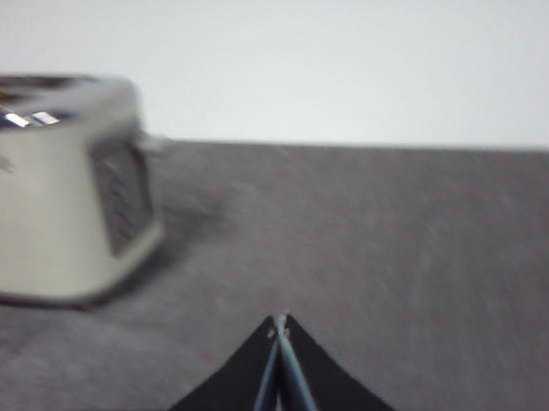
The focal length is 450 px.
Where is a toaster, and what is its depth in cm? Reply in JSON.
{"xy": [55, 211], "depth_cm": 35.1}
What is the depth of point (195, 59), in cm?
73.4
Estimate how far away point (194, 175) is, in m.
0.682
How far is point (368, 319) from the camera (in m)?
0.385
